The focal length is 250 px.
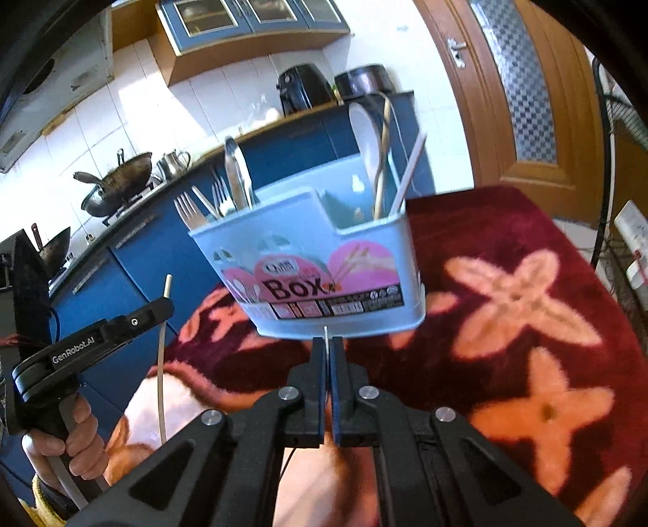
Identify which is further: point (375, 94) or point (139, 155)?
point (375, 94)

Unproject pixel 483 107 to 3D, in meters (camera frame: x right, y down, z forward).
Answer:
(0.827, -0.907, 0.856)

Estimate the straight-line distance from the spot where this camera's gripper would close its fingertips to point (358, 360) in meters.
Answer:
0.081

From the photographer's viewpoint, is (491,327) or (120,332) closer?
(120,332)

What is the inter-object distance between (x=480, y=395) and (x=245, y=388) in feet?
0.652

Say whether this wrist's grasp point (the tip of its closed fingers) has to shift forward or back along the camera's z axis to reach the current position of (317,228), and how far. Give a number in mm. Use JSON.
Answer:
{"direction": "forward", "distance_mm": 35}

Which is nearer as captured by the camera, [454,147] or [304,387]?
[304,387]

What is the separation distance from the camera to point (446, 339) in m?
0.181

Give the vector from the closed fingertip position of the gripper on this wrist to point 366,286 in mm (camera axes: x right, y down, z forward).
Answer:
(31, -33, 60)

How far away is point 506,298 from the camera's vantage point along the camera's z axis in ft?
0.593

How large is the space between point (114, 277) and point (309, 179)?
651mm

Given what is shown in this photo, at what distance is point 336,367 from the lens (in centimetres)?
9.6

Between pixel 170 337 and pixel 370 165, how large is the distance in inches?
29.63

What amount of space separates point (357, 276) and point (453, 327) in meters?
0.094

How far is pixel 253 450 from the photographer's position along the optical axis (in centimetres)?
5.3

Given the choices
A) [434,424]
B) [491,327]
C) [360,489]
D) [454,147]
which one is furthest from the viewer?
[454,147]

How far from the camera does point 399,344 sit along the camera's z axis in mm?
198

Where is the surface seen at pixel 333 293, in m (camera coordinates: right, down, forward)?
(0.007, 0.010, 0.200)

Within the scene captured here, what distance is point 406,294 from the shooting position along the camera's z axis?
7.47 inches

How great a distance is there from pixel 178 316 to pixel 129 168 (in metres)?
0.515

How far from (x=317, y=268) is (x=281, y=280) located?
3.4 centimetres

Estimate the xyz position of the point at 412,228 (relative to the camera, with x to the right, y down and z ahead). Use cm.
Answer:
(12.4, -7.7, 33.4)

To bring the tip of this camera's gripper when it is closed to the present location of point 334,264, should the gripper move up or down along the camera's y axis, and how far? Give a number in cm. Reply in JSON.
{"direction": "up", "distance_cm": 4.9}

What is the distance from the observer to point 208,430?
58 mm

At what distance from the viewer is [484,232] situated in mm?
263

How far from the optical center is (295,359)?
22.4 centimetres

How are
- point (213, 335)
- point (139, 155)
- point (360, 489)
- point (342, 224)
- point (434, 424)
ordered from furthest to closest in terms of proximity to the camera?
point (139, 155), point (213, 335), point (342, 224), point (360, 489), point (434, 424)
